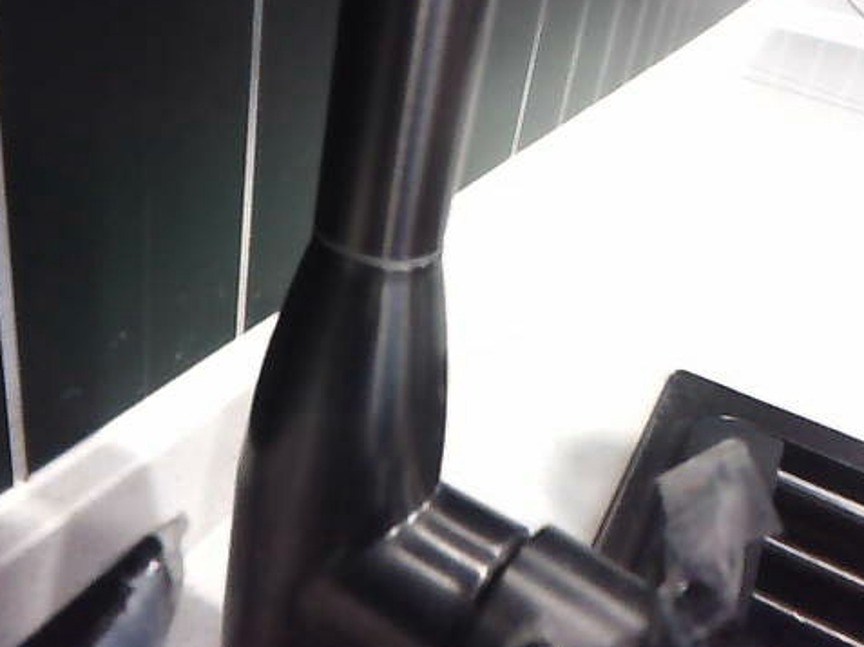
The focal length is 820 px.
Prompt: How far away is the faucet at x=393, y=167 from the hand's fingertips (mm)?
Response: roughly 62 millimeters

